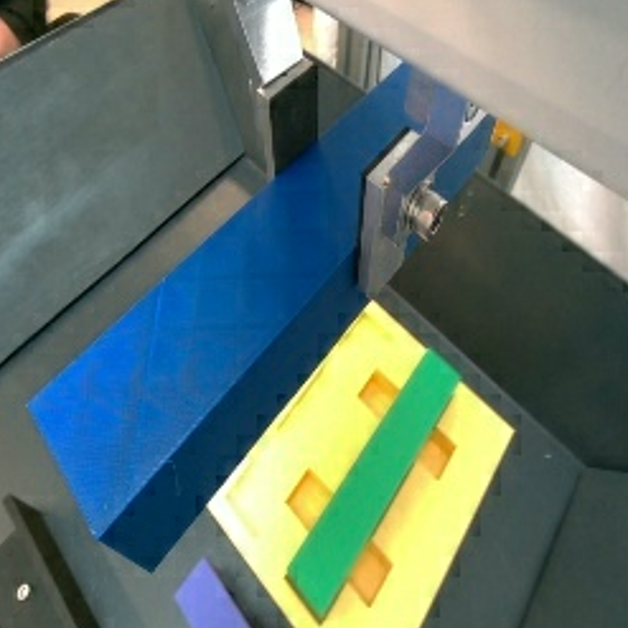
> 30 inches — is the surface at 570,502 closer than that to the camera?
yes
> 26 inches — is the surface at 21,568 closer than that to the camera?
yes
> 4.7 inches — is the surface at 479,151 closer than that to the camera?
no
